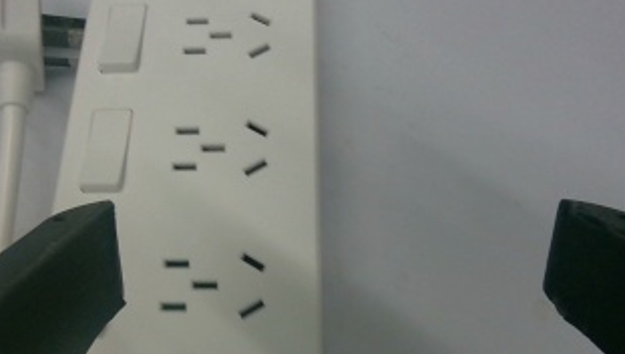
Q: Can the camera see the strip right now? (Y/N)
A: Y
